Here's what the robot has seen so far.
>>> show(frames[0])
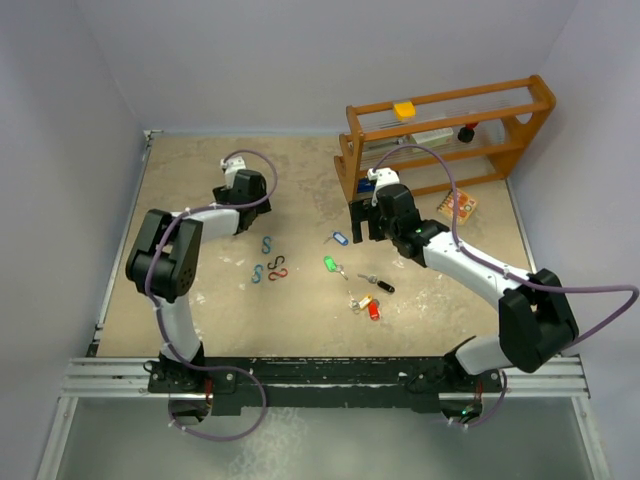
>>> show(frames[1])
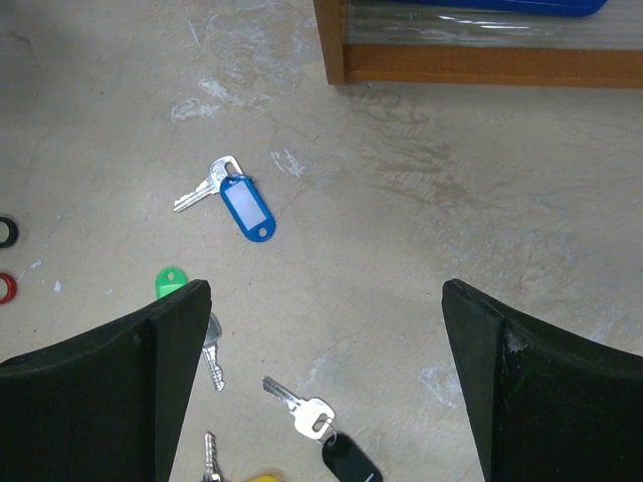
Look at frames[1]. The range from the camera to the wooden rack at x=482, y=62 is 22.7 cm.
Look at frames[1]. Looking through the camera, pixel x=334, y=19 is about 16.8 cm away.
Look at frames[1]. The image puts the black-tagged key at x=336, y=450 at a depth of 25.5 cm.
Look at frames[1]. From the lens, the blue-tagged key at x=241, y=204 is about 25.8 cm away.
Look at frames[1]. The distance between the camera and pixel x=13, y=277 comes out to 27.2 cm.
